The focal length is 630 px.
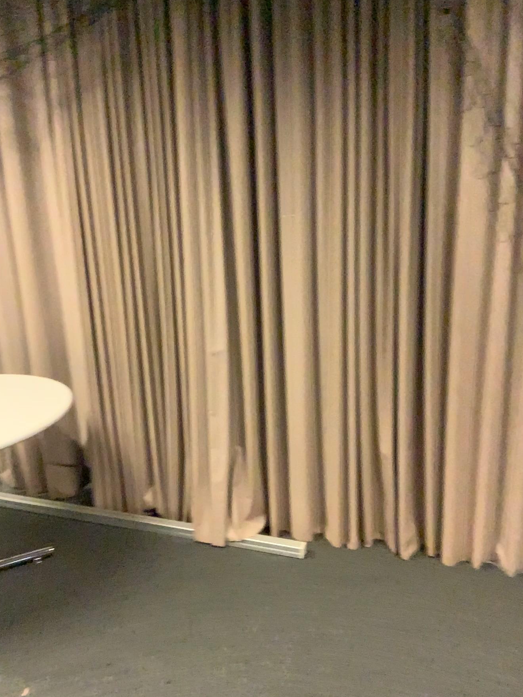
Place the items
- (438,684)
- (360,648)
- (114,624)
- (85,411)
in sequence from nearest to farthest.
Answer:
(438,684) → (360,648) → (114,624) → (85,411)

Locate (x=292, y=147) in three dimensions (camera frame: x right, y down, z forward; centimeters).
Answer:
(12, -75, 235)

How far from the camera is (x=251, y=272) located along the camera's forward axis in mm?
2512

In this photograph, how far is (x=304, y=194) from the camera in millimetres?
2391

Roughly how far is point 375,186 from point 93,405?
159 centimetres

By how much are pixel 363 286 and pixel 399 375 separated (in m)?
0.38

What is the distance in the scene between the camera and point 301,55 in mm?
2247

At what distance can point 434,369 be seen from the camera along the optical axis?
2432mm

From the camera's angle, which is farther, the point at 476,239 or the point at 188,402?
the point at 188,402

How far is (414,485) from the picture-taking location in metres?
2.62

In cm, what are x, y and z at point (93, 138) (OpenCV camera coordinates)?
(-68, -86, 256)

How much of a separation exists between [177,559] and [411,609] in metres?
0.96

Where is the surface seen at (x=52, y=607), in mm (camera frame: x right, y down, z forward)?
(-781, 967, 2363)

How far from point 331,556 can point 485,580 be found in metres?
0.60

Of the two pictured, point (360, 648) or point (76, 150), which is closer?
point (360, 648)

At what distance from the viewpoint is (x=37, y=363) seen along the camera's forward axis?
3084 millimetres

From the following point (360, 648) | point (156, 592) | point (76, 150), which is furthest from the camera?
point (76, 150)

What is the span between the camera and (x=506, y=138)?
2.10 meters

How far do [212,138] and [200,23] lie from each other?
41 cm

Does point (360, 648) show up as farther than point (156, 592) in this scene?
No

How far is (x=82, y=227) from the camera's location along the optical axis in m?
2.69

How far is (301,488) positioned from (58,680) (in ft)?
3.83

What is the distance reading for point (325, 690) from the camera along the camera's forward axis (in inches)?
76.2
